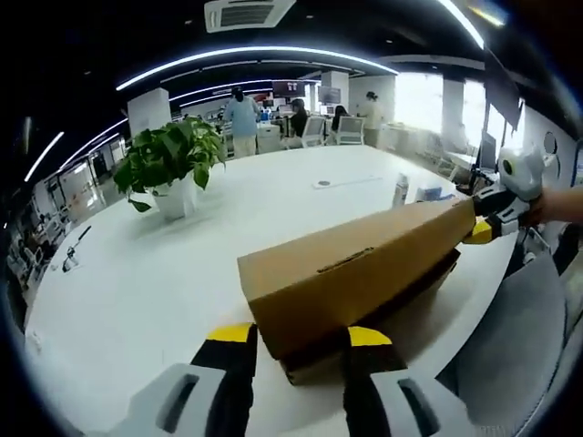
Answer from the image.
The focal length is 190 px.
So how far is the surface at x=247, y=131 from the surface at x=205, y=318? 2.73 m
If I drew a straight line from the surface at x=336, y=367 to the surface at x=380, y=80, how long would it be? 6.18 m
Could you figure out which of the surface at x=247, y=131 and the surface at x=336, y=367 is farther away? the surface at x=247, y=131
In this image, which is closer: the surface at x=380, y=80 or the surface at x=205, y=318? the surface at x=205, y=318
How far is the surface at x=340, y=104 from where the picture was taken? 3.15 m
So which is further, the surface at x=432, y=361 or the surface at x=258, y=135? the surface at x=258, y=135
